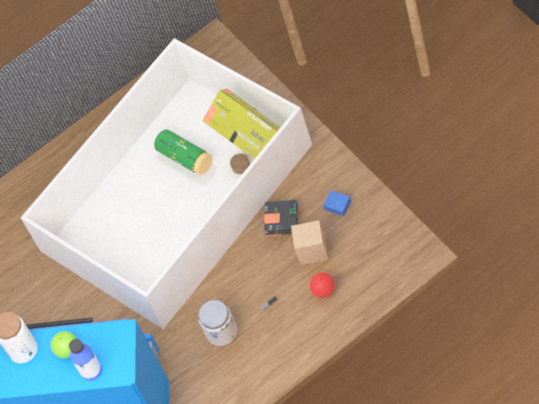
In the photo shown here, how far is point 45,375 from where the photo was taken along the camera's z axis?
430.2cm

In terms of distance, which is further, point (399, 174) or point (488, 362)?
point (399, 174)

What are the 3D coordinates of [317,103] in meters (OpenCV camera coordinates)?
(0.141, -0.293, 5.823)

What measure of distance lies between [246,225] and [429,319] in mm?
842

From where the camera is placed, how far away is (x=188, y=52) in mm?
4878

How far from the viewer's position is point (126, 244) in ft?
15.784

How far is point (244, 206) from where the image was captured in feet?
15.487

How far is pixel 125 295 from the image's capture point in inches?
183.32

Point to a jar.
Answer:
(16, 338)

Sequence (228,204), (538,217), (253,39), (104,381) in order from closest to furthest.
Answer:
1. (104,381)
2. (228,204)
3. (538,217)
4. (253,39)

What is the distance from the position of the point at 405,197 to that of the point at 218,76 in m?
0.944

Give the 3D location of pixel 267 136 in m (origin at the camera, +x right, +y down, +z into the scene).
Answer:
(-0.005, -0.156, 4.704)

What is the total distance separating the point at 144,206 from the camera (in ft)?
15.933

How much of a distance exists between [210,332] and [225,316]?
2.10 inches

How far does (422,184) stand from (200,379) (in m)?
1.274

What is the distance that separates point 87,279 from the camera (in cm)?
477.4

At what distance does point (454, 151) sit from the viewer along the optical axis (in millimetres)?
5653

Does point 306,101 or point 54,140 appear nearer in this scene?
point 54,140
